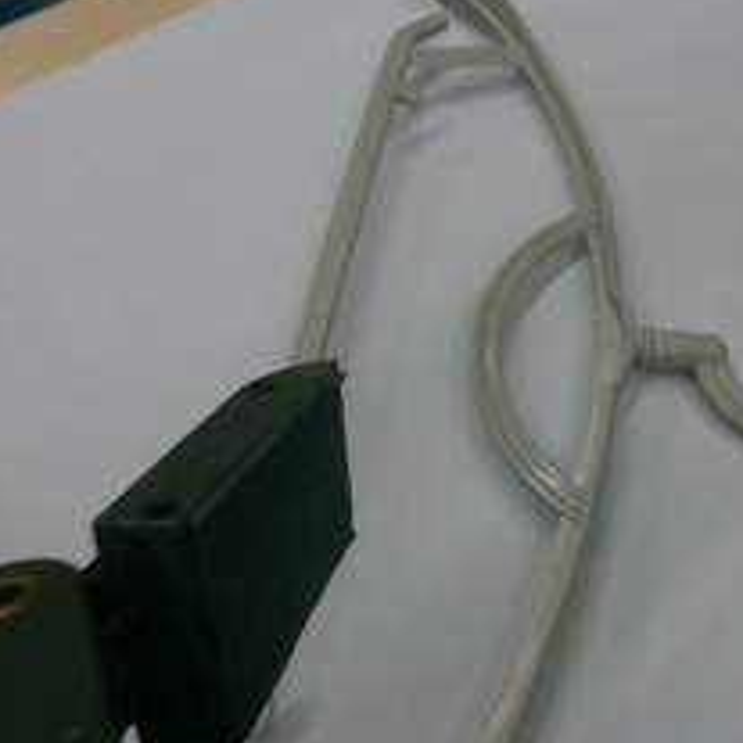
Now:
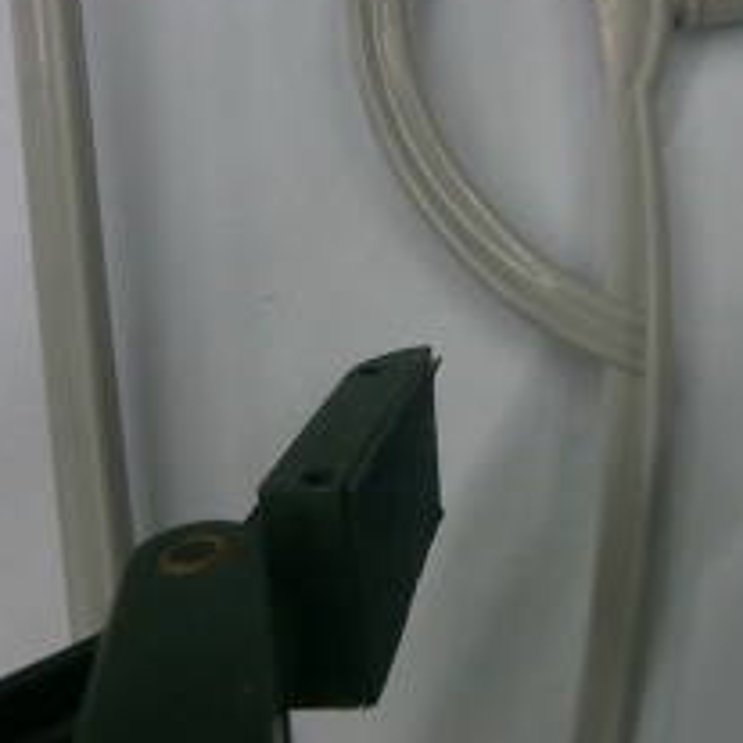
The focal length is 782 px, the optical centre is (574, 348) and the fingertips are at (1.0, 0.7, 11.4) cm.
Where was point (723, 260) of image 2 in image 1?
[640, 485]
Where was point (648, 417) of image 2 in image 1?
[575, 546]
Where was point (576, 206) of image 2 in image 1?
[564, 439]
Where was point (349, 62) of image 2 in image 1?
[467, 360]
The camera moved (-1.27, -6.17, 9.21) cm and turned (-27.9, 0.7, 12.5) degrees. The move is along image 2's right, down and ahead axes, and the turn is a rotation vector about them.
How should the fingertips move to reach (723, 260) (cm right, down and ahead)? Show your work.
Match in image 1: (640, 485)
Lens distortion: small
With the camera's turn undone = (640, 485) rotated by (27.9, -0.7, -12.5) degrees = (619, 80)
Shift in y = 80 - 260 = -180 px
Pixels from centre = 80 - 348 = -268 px
Depth = (focal length × move down - pixels from centre × move ahead) / shift = (782 × (-6.17) - (-268) × 9.21) / (-180) = (-4824.94 - (-2468.28)) / (-180) = -2356.66 / (-180) = 13.1 cm
Right of the camera = (x - centre x) × depth / focal length = (723 - 574) × 13.1 / 782 = 2.5 cm
Down from the camera = (y - centre y) × depth / focal length = (260 - 348) × 13.1 / 782 = -1.5 cm
From the fingertips = (right, down, depth) - fingertips = (2.5, -1.5, 13.1) - (1.0, 0.7, 11.4) = (1.5, -2.2, 1.7) cm
Between the fingers? no
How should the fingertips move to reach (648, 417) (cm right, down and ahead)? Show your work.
Match in image 1: (575, 546)
Lens distortion: small
With the camera's turn undone = (575, 546) rotated by (27.9, -0.7, -12.5) degrees = (566, 157)
Shift in y = 157 - 417 = -260 px
Pixels from centre = 157 - 348 = -191 px
Depth = (focal length × move down - pixels from centre × move ahead) / shift = (782 × (-6.17) - (-191) × 9.21) / (-260) = (-4824.94 - (-1759.11)) / (-260) = -3065.83 / (-260) = 11.8 cm
Right of the camera = (x - centre x) × depth / focal length = (648 - 574) × 11.8 / 782 = 1.1 cm
Down from the camera = (y - centre y) × depth / focal length = (417 - 348) × 11.8 / 782 = 1.0 cm
From the fingertips = (right, down, depth) - fingertips = (1.1, 1.0, 11.8) - (1.0, 0.7, 11.4) = (0.1, 0.3, 0.4) cm
Between the fingers? yes
